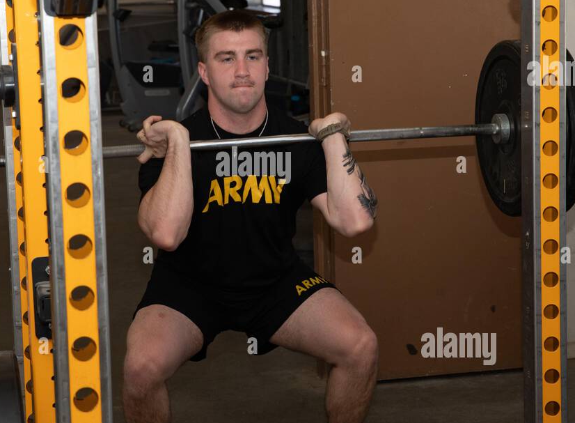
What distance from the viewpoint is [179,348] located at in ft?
7.16

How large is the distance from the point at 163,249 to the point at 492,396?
1.30m

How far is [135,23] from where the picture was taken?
354 inches

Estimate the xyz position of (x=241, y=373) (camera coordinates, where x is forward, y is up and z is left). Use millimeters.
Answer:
(3340, -543, 155)

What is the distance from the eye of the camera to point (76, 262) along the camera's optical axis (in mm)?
1402

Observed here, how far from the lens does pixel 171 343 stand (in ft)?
7.13

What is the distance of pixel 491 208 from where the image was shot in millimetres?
3186

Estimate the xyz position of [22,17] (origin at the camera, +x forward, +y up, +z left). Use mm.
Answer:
(1574, 310, 423)

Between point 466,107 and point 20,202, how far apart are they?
4.90ft

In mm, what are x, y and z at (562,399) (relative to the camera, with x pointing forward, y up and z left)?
(2124, -395, -579)

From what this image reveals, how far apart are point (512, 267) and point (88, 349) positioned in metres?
2.05

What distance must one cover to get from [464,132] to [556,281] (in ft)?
1.34

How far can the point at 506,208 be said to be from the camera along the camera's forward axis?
229cm

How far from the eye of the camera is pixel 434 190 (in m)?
3.13

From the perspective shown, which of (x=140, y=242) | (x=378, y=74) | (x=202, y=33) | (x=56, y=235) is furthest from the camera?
(x=140, y=242)

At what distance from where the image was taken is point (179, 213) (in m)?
2.17

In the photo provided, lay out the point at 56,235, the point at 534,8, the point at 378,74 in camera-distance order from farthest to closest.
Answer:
1. the point at 378,74
2. the point at 534,8
3. the point at 56,235

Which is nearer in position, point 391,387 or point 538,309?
point 538,309

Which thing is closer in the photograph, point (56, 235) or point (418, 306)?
point (56, 235)

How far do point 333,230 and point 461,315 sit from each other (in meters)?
0.52

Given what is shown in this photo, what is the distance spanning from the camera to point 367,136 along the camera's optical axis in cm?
230

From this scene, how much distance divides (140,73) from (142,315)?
17.4 feet

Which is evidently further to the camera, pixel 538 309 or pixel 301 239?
pixel 301 239
